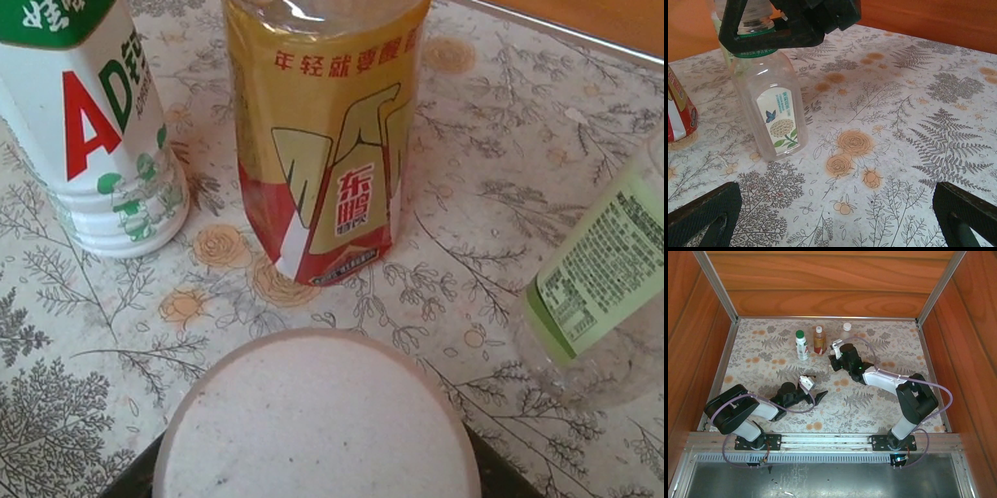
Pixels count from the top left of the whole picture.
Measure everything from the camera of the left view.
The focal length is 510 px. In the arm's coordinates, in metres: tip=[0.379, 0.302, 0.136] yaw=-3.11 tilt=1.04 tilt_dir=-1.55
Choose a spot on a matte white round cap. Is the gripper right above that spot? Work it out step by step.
Matte white round cap: at (319, 461)
Spot straight below the gripper: (311, 440)
Offset right in the picture ≈ 0.001 m
Offset up in the picture ≈ -0.008 m
Picture right, in the arm's axes = (cos(yaw), sin(yaw)) = (cos(-3.11), sin(-3.11)) = (-1.000, -0.032)
Picture up, in the arm's axes = (-sin(yaw), cos(yaw)) = (0.032, -1.000)
Move = offset right × picture right + offset up × picture up = 0.001 × (-1.000, -0.032) + (-0.008) × (0.032, -1.000) = (-0.001, 0.008) m
Goal = tip + move = (0.379, 0.302) + (-0.001, 0.008) = (0.378, 0.310) m
Length of the move = √((-0.001)² + 0.008²) = 0.008 m
Lined up (within 0.02 m)? 0.008 < 0.02, so yes
